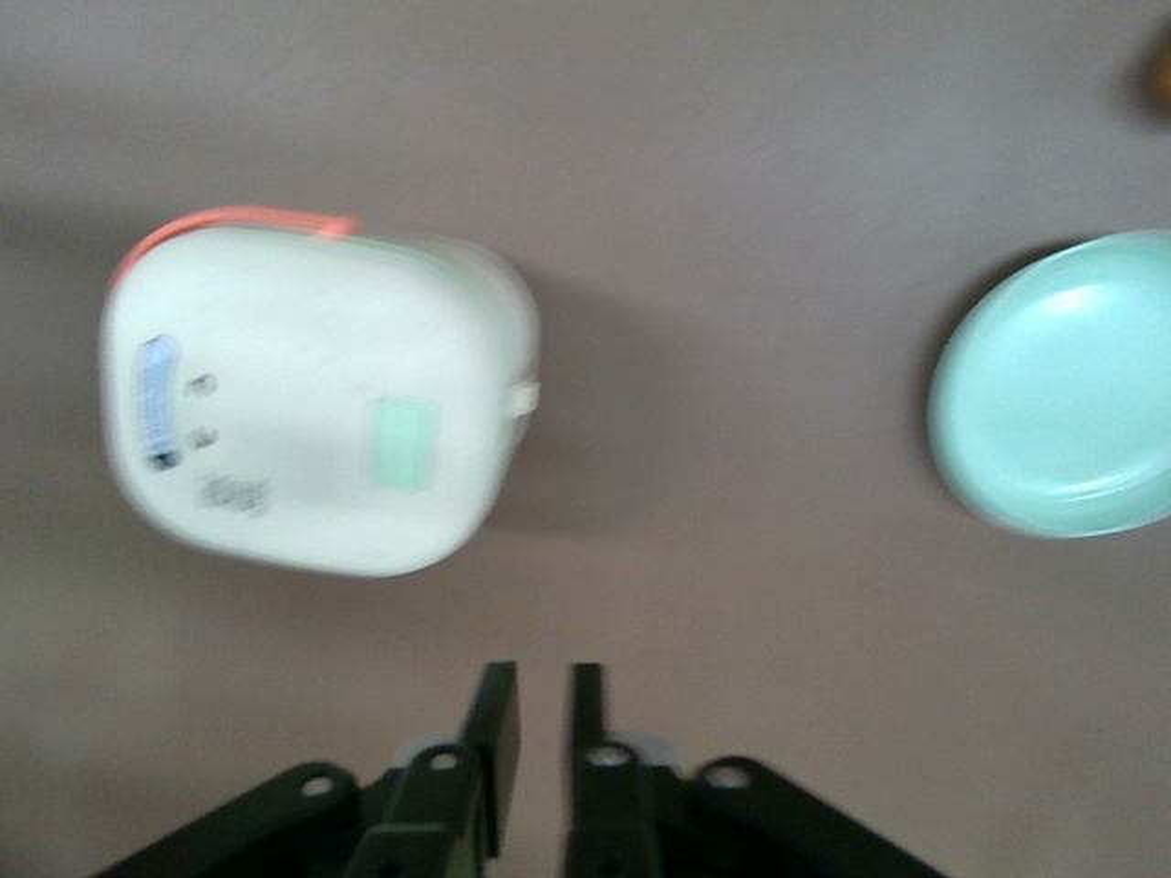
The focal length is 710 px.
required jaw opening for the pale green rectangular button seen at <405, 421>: 3cm
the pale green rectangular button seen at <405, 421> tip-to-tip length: 5cm
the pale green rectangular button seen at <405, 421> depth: 33cm
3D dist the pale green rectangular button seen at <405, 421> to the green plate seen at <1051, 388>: 42cm
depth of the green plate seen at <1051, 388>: 47cm
